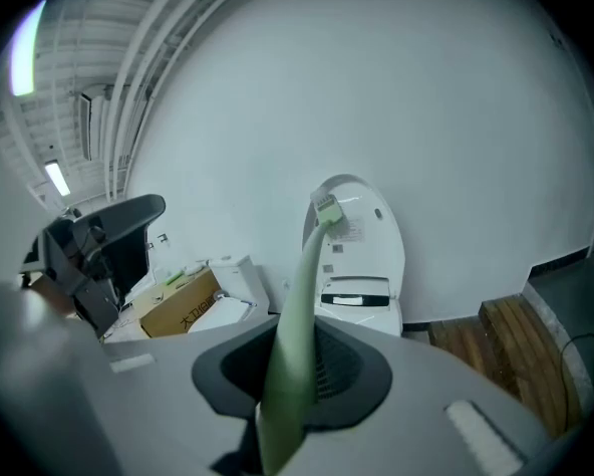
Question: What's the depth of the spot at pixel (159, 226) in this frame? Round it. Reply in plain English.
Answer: 168 centimetres from the camera.

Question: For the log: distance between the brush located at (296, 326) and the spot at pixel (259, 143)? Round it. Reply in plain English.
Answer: Straight line: 84 centimetres.

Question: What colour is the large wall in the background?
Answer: The large wall in the background is white.

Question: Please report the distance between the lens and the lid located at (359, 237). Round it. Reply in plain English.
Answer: Approximately 59 centimetres.

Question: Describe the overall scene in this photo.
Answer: A wide-angle wrist or gripper camera looks past a pale green brush towards a white toilet with its lid raised against a plain wall. A cardboard box and other white fixtures are to the left, with exposed pipes and lights above. Brown wooden steps are on the right.

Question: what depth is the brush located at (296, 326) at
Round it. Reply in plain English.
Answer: Estimated at 9 centimetres.

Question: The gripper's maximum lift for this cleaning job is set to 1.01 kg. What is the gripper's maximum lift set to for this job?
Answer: The gripper's maximum lift is set to 1.01 kg.

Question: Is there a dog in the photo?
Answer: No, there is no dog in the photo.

